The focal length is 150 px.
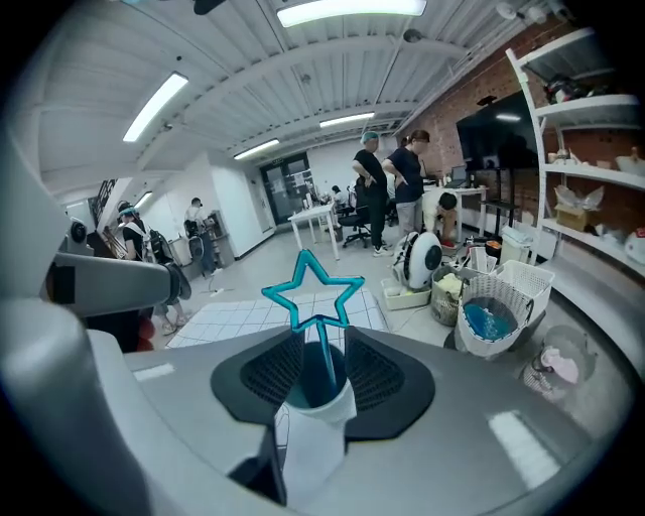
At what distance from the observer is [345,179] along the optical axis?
462.1cm

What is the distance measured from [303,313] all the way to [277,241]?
165.79 inches

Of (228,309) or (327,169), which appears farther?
(327,169)

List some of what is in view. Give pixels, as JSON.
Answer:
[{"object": "teal star stick", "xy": [320, 338]}, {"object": "cup", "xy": [303, 388]}]

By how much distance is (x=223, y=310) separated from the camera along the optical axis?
45.7 cm

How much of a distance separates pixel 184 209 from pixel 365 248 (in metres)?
4.636

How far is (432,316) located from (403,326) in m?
0.231

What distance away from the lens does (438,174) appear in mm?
2561

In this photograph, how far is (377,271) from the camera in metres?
1.684

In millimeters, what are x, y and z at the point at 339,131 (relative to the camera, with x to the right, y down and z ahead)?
(455, -3329, 3458)

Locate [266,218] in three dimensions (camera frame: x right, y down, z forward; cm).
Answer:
(-197.7, -128.6, 515.1)

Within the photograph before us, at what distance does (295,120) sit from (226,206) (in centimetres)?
265.3

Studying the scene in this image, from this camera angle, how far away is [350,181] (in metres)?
4.631

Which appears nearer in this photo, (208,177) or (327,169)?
(208,177)

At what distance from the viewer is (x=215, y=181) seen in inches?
116.77

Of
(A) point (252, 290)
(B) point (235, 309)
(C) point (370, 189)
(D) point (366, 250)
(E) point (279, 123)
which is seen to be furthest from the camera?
(E) point (279, 123)

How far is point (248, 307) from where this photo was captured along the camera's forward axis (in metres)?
0.451

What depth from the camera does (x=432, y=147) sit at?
2438 mm
